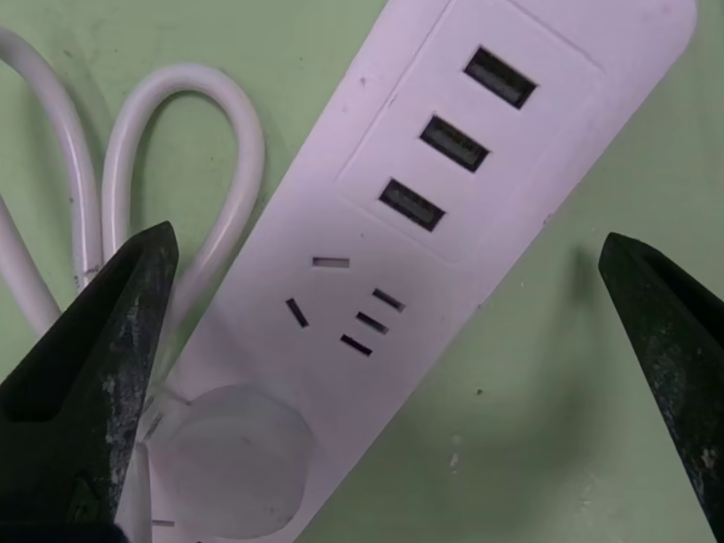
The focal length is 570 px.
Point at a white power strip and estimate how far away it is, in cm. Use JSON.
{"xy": [530, 35], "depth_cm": 9.9}
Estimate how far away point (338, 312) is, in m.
0.121
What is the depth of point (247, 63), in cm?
13.7
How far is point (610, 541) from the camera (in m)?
0.170
